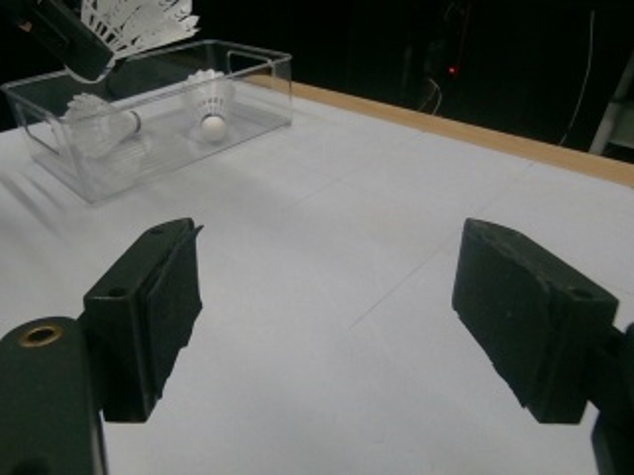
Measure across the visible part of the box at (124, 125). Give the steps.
Real size ~ 27.2 cm
Endpoints: (28, 147), (291, 88)
Size in pixels = sqrt((291 - 28)**2 + (147 - 88)**2) = 270 px
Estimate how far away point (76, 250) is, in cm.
31.8
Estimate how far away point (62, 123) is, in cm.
32.3
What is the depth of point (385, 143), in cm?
45.1
